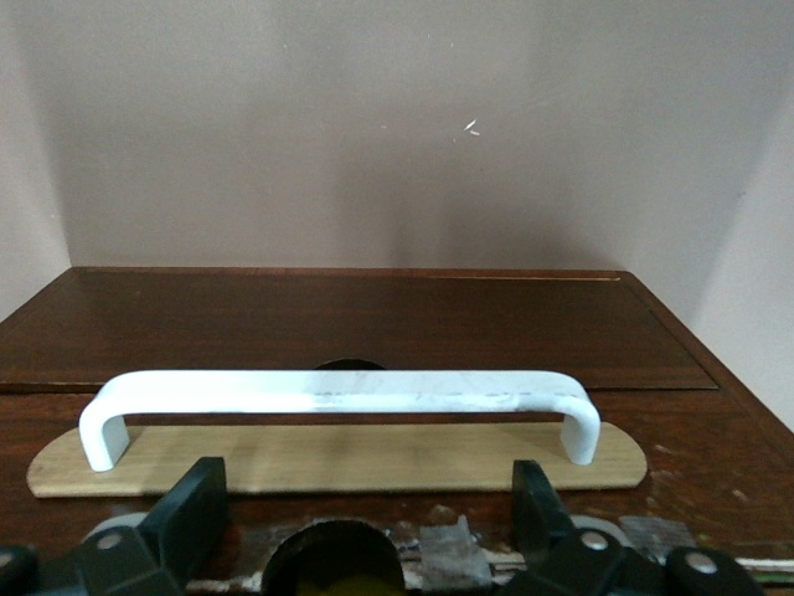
(1) Find the handle and give the pixel. Format: JSON
Solution: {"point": [335, 391]}
